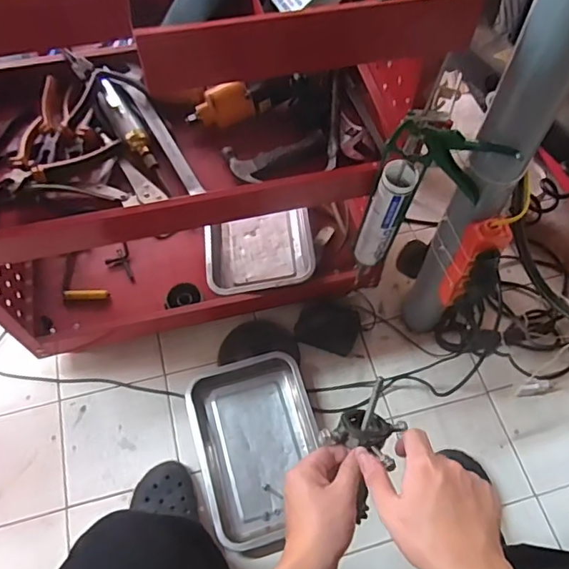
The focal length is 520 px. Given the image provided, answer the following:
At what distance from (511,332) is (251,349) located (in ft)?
1.725

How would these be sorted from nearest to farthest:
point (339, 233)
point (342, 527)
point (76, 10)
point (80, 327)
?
point (342, 527) → point (76, 10) → point (80, 327) → point (339, 233)

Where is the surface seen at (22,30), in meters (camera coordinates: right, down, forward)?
(-0.432, -0.419, 0.890)

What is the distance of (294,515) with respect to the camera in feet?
1.384

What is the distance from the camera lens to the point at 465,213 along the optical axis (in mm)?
752

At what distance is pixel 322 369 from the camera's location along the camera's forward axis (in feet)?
3.412

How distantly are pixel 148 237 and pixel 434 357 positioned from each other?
2.110 feet

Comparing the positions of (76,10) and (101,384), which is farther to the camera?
(101,384)

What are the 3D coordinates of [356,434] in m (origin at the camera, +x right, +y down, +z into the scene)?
(0.069, 0.144, 0.486)

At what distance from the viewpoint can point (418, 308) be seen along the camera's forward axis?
1.067 metres

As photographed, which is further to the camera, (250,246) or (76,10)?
(250,246)

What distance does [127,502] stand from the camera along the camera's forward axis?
0.898 m

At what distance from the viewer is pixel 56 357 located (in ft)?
3.430

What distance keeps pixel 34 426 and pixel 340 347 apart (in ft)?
1.983

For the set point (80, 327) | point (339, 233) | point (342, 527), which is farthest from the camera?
point (339, 233)

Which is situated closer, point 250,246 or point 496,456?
point 496,456

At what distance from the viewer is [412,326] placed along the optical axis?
108.4 cm

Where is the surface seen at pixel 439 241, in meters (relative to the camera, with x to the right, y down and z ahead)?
(0.252, -0.070, 0.838)

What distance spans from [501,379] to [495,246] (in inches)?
14.94

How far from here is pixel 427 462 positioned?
401mm

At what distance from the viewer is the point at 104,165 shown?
822 millimetres

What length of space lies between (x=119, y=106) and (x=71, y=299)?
404 mm

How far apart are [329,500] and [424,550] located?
0.089 meters
